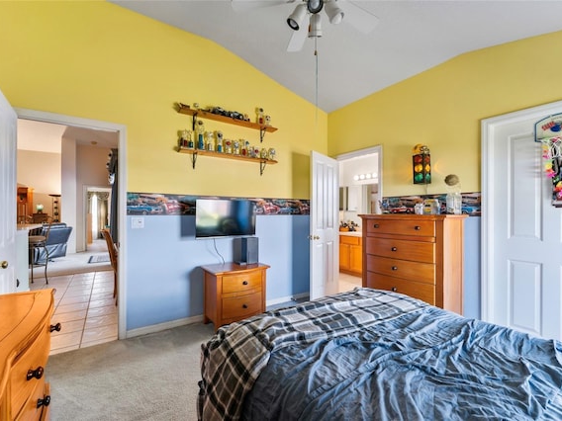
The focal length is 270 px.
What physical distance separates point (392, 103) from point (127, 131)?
3.00 meters

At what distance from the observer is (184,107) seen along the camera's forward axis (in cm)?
289

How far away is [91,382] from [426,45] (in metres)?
4.00

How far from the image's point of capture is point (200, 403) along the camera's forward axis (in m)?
1.26

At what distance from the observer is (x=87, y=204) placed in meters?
8.06

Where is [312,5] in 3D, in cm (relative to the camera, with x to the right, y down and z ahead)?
(20, -135, 179)

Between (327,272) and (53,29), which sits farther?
(327,272)

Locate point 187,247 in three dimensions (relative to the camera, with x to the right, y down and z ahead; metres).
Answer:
(-1.05, 0.42, 3.03)

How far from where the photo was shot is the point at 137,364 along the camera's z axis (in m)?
2.22

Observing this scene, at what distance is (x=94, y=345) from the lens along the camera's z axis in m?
2.52

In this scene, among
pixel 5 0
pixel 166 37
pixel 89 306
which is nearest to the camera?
pixel 5 0

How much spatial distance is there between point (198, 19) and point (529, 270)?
3.94 metres

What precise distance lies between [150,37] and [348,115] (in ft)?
8.51

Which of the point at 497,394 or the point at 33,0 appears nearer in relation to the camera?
the point at 497,394

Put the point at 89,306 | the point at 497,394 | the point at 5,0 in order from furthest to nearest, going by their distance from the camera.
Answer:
1. the point at 89,306
2. the point at 5,0
3. the point at 497,394

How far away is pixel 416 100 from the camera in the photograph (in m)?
3.07

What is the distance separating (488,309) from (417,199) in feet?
4.14

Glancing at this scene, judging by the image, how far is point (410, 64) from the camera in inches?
114

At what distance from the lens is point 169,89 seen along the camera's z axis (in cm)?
291

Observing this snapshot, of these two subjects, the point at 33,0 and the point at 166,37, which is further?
the point at 166,37

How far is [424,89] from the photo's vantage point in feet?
9.79

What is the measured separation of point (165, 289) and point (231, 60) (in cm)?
278

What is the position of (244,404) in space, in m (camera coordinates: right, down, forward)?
(-0.13, 0.70, 0.98)
